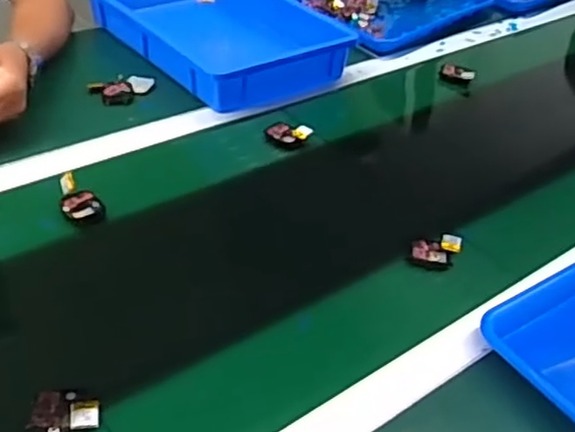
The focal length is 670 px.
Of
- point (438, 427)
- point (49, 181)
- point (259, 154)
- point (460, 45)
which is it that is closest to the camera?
point (438, 427)

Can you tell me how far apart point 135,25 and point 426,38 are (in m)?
0.443

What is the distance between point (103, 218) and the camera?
0.690m

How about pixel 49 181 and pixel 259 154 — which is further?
pixel 259 154

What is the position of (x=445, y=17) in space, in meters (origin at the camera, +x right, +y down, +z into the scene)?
(0.258, -0.323, 1.111)

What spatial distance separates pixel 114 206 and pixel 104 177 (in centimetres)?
4.7

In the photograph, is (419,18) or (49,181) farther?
(419,18)

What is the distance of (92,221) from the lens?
2.232 feet

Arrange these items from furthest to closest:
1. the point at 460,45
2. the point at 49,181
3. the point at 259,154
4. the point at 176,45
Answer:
the point at 460,45, the point at 176,45, the point at 259,154, the point at 49,181

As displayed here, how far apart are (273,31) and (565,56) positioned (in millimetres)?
1283

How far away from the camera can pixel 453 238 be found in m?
0.681

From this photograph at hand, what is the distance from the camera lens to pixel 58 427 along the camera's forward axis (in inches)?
19.00

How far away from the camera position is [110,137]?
78.6 centimetres

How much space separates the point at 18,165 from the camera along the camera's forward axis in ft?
2.394

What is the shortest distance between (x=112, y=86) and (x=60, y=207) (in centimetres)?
24.5

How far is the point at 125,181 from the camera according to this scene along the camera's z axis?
732 millimetres

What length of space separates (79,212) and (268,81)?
0.318 metres

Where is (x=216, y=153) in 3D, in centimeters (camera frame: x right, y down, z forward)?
(-8.4, -7.3, 80.0)

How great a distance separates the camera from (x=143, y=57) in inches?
37.03

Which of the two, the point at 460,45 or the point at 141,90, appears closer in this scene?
the point at 141,90

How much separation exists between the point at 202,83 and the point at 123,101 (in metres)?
0.104

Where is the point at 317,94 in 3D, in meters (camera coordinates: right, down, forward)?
(0.042, -0.166, 0.928)

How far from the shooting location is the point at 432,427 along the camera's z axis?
502mm
